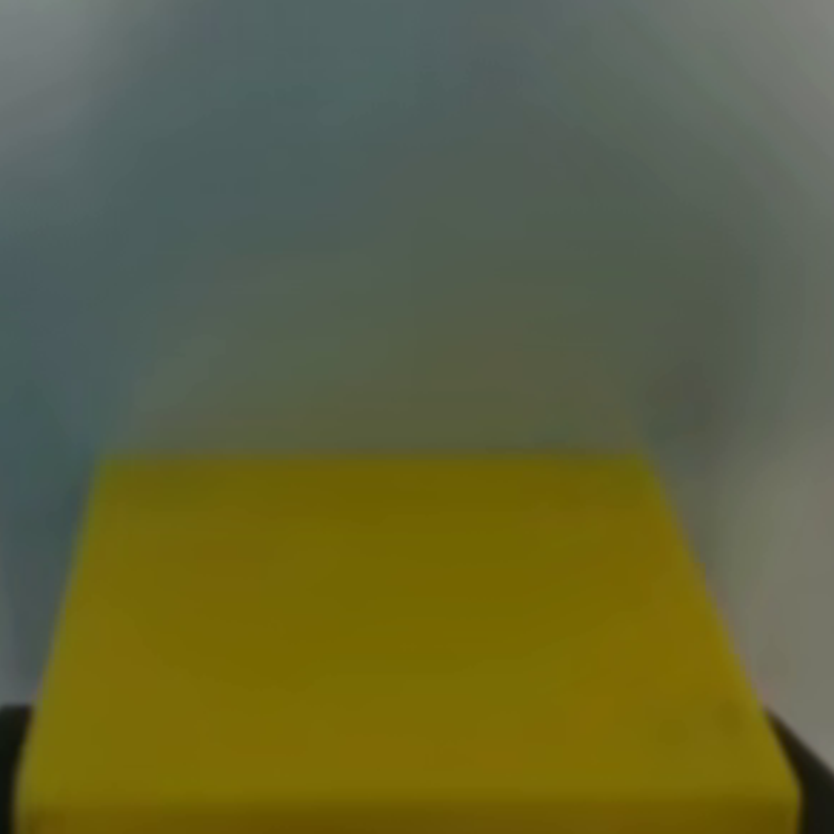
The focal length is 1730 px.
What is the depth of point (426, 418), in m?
0.125
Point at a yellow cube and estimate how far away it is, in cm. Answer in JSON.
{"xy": [407, 741], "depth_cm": 9.5}
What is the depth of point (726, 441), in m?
0.126
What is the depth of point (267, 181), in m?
0.116
